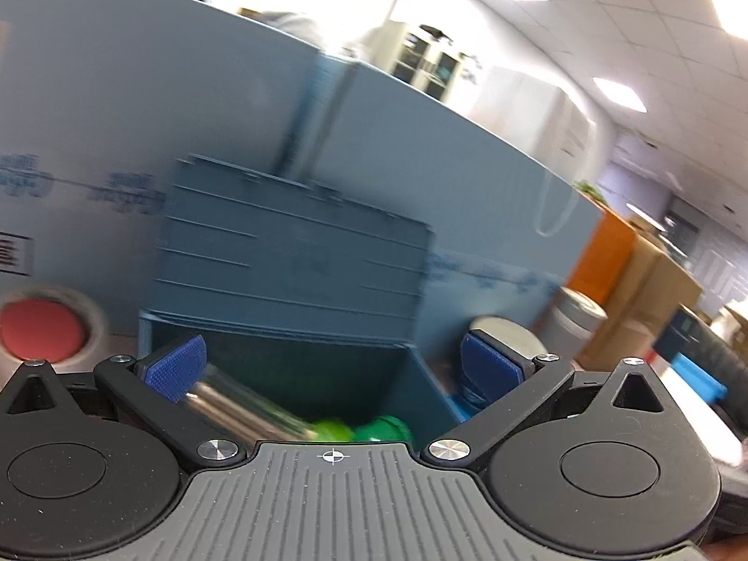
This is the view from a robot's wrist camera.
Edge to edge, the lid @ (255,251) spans 10.2 cm.
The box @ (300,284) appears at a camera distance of 26.6 cm.
